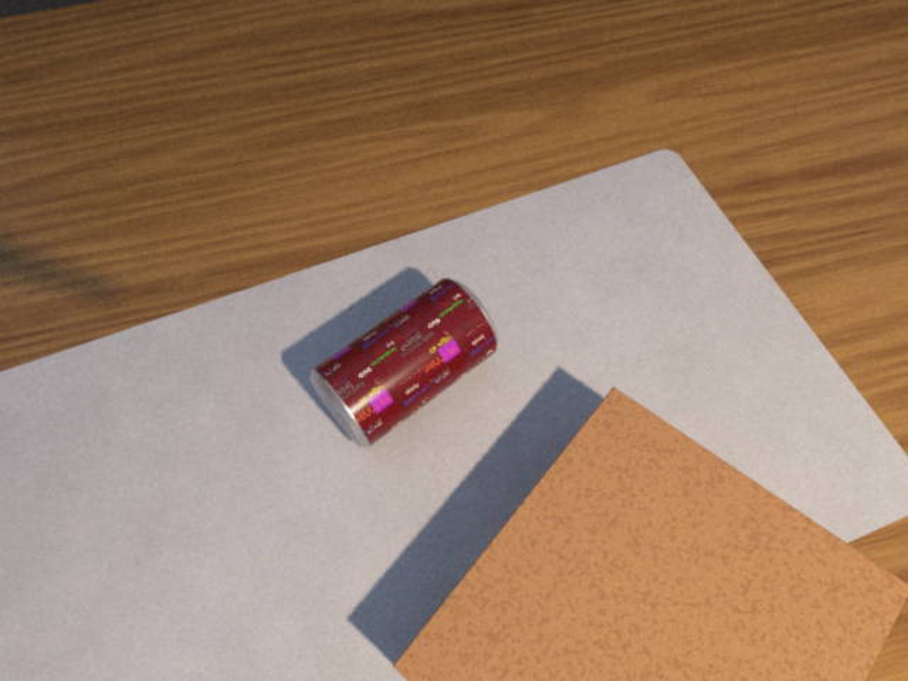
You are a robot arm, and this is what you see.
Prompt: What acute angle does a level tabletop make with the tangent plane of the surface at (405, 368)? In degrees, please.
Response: About 31°.

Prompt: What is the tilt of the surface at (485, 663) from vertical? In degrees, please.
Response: About 90°.

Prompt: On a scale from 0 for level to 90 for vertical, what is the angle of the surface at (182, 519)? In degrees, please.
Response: About 0°.

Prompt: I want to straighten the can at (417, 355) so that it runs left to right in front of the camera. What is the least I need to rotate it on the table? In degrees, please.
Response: About 39°.

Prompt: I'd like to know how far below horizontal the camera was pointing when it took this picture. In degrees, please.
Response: About 61°.

